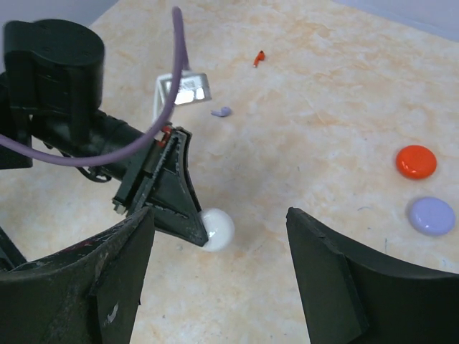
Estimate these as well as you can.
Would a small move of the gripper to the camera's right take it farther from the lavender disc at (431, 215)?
no
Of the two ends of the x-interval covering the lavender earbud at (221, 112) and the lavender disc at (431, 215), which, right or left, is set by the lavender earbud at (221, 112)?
left
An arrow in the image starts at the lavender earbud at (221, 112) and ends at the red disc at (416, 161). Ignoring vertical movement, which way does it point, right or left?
right
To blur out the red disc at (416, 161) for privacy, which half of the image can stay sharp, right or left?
left
